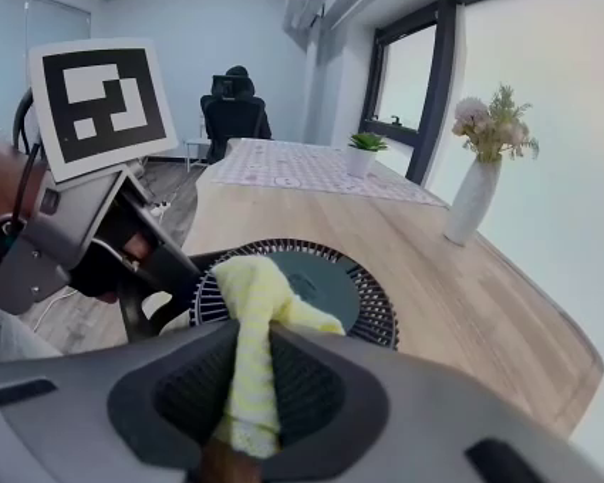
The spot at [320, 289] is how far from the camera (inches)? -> 5.8 in
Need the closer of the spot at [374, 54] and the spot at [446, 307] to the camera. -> the spot at [446, 307]
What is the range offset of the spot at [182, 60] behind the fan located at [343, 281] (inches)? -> 72.9 in
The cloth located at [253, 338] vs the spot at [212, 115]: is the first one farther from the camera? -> no
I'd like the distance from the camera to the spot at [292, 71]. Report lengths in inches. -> 92.9 in
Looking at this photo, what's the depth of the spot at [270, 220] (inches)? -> 15.5 in
